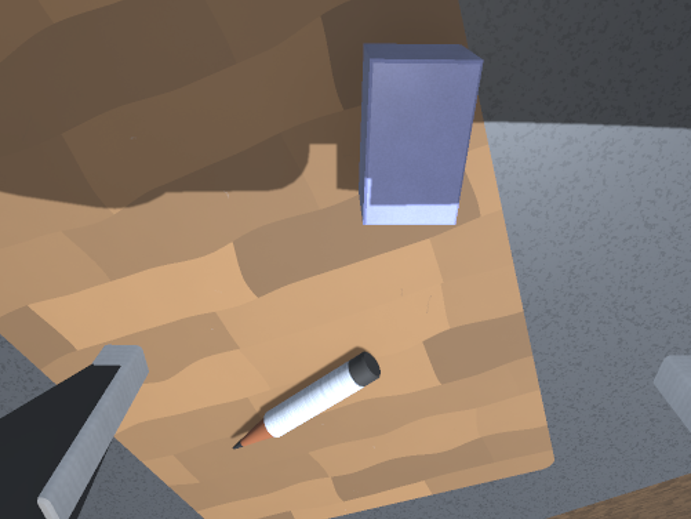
Of the marker seen at column 315, row 399 and the block seen at column 415, row 131, the shallower in depth is the block.
The camera is separated from point column 446, row 431 by 11.4 inches.
Comparing point column 439, row 211 with point column 233, row 371, the object at greater depth is point column 233, row 371.
Looking at point column 261, row 73 and point column 421, row 61, the camera sits closer to point column 421, row 61.
By my estimate, point column 59, row 160 is 7.2 inches from the camera.
By my estimate, point column 395, row 414 is 11.0 inches from the camera.
Measured in 3D, the distance from the block seen at column 415, row 131 to point column 446, row 431 is 8.2 inches.
